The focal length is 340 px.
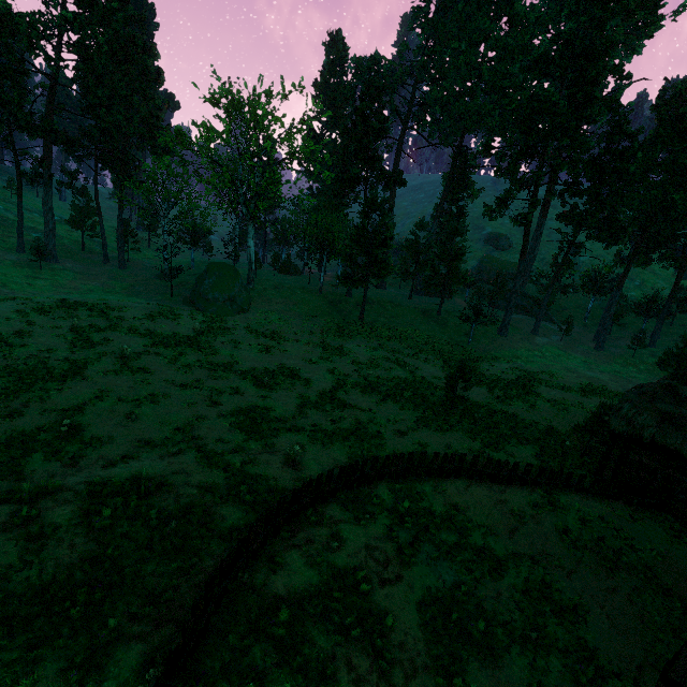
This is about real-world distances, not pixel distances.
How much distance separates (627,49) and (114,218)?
308 ft

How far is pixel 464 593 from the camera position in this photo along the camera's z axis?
11422 mm

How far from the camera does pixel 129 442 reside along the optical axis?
13.9 meters

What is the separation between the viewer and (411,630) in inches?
383

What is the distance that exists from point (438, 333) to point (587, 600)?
2959cm

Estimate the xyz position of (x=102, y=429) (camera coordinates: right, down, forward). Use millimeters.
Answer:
(-10129, 3632, 14438)

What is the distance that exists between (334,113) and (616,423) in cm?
6384

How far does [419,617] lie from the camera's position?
406 inches

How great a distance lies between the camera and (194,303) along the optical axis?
37.1m

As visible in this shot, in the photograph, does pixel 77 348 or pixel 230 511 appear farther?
pixel 77 348

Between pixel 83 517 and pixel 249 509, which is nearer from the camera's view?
pixel 83 517

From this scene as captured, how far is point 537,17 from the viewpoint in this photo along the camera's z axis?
137ft

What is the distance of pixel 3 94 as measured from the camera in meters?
36.0

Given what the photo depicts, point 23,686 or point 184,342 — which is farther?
point 184,342

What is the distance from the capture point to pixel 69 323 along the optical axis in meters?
25.2

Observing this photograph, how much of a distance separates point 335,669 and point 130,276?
48239mm

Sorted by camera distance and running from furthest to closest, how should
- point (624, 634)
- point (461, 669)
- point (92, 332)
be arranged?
point (92, 332) → point (624, 634) → point (461, 669)

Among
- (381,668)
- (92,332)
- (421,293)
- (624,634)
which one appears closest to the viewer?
(381,668)

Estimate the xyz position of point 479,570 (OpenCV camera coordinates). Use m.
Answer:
(4.91, 8.20, 12.41)

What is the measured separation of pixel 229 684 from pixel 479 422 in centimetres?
1758

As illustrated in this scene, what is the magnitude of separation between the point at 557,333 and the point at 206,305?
45.8m

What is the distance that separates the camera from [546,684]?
30.3 ft

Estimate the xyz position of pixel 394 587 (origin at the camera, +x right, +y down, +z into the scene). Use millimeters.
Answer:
(1566, 7498, 10547)
